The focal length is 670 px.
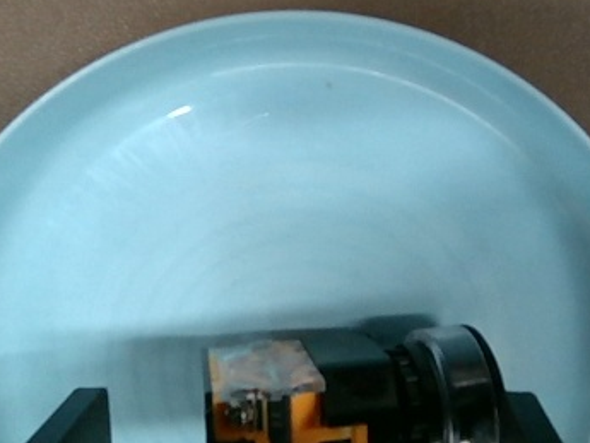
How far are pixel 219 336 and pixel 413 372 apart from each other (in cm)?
5.2

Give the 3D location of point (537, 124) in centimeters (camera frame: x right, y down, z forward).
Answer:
(5.6, -2.2, 14.7)

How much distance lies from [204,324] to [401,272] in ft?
0.170

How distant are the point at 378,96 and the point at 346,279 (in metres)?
0.047

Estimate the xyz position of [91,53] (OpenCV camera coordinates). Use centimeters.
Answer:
(-4.9, -4.1, 16.1)

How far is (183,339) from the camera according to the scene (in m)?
0.174

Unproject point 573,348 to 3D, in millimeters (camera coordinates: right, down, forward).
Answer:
(72, 33, 168)

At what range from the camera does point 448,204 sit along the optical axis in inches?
6.37

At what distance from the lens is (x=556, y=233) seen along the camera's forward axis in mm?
160

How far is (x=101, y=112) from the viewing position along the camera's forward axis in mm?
152

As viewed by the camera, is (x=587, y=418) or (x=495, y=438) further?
(x=587, y=418)

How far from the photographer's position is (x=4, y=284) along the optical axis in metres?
0.167

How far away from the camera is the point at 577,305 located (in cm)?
16.5

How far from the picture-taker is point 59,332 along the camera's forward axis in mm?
173

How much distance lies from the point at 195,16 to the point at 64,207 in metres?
0.056

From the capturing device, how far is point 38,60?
162 mm

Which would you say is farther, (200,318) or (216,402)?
(200,318)

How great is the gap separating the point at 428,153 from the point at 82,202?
0.084 meters

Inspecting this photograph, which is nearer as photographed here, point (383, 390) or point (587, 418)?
point (383, 390)

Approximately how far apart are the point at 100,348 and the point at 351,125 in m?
0.085

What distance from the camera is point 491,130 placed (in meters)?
0.152
